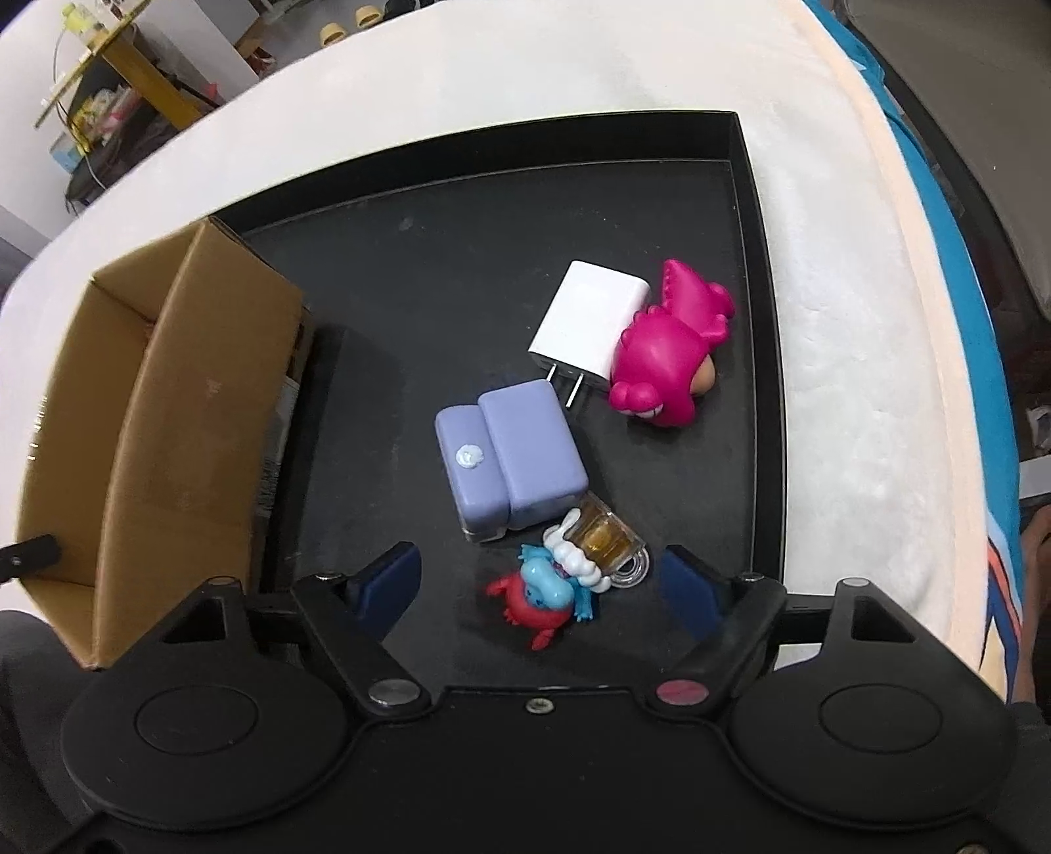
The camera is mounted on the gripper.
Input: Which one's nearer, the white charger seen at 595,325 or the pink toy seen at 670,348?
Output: The pink toy is nearer.
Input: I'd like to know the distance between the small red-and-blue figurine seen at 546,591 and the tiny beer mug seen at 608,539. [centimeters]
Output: About 3.0 cm, straight-line.
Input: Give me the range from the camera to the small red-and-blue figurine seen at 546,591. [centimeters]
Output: Roughly 17.3 cm from the viewpoint.
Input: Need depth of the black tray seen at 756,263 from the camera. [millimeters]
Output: About 192 mm from the camera.
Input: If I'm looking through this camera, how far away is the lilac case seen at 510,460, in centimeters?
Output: Looks like 16.7 cm.
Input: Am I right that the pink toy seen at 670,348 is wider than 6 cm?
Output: no
